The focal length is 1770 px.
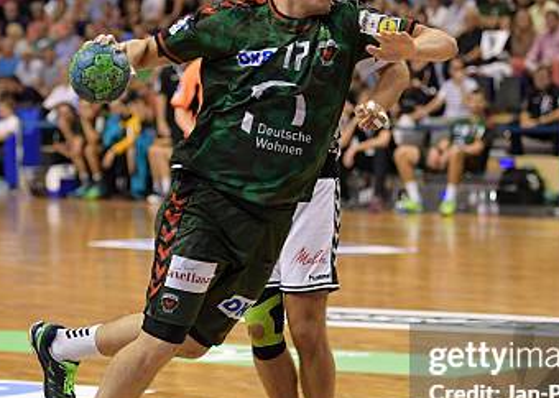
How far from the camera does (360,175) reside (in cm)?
2511

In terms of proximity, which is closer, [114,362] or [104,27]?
[114,362]

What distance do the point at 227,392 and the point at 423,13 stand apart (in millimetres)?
16489

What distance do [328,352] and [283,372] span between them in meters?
0.22

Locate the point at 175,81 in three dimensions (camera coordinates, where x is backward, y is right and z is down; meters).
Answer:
(-26.07, -1.53, -1.72)

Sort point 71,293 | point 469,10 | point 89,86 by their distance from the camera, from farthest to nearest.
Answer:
1. point 469,10
2. point 71,293
3. point 89,86

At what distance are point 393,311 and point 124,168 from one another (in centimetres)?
1521

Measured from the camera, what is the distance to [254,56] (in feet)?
21.5

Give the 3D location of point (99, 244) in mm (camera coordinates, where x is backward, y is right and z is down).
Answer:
(-19308, -1958, 492)

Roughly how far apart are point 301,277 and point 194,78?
55.4 inches

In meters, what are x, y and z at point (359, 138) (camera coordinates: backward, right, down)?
(-24.41, 1.10, -0.83)

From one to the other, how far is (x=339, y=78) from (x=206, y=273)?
94cm

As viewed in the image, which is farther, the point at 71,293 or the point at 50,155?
the point at 50,155

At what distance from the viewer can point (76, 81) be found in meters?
6.29

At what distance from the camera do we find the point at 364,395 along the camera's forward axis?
31.4ft

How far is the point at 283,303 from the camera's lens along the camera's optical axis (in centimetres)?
738

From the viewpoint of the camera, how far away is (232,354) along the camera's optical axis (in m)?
11.2

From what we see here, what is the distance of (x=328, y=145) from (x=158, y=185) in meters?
20.2

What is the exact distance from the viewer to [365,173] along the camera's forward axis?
2502cm

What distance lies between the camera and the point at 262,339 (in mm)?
7392

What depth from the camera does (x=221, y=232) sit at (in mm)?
6400

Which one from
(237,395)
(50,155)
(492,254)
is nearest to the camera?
(237,395)

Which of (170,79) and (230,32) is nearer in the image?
(230,32)
